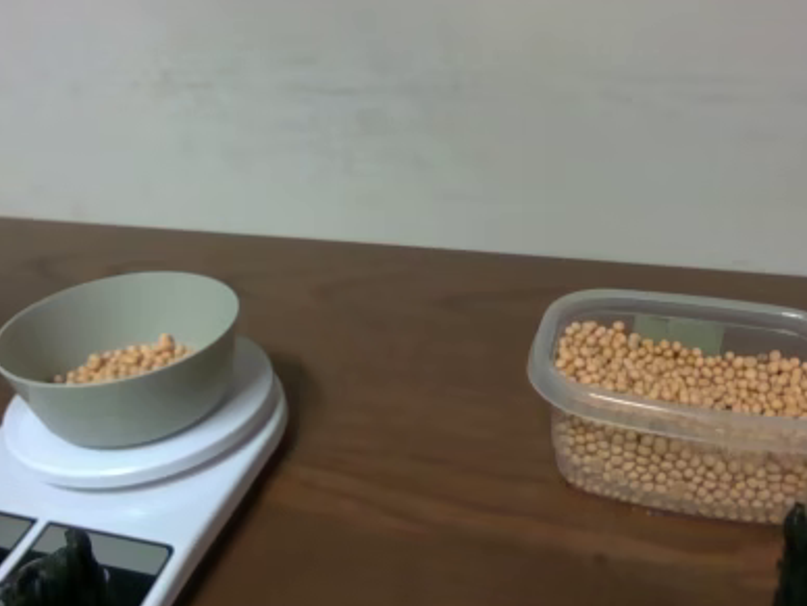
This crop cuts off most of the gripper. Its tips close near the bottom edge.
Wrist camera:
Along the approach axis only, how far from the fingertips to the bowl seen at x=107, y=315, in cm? 29.2 cm
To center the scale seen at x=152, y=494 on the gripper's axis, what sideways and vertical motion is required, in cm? Left 13.3 cm and down 12.5 cm
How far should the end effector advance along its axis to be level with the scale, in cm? 19.5 cm
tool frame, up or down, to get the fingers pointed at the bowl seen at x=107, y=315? Down
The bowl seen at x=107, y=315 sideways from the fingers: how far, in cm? Left 18.7 cm
